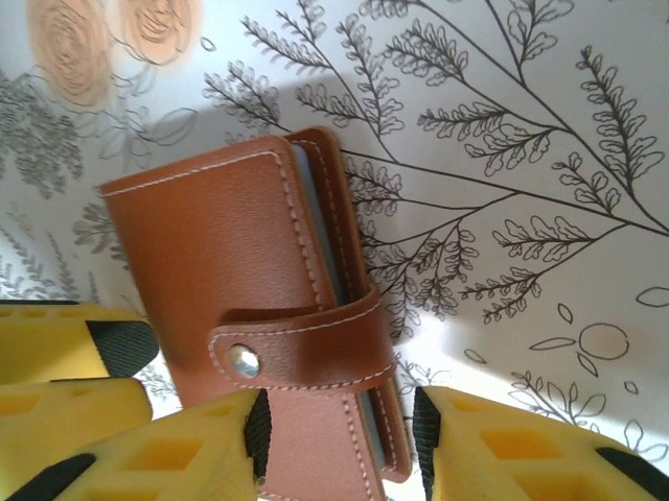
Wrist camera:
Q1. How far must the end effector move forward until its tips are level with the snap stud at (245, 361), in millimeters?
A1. 12 mm

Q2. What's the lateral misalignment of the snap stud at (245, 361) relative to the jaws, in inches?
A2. left by 1.0 in

